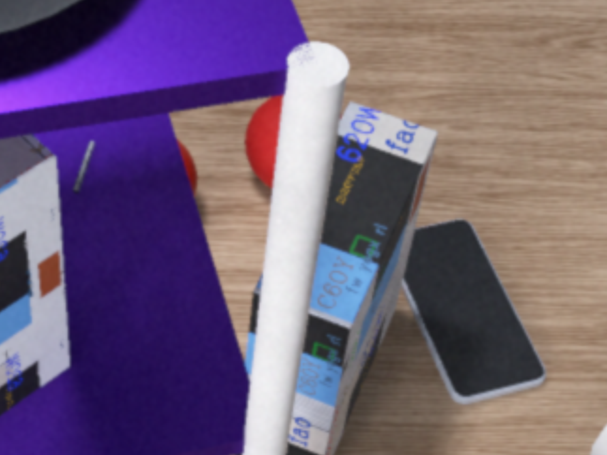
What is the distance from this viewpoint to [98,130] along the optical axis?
0.802m

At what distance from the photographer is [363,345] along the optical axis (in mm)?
931

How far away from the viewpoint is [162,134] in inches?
31.66

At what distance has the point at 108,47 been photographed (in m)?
0.488
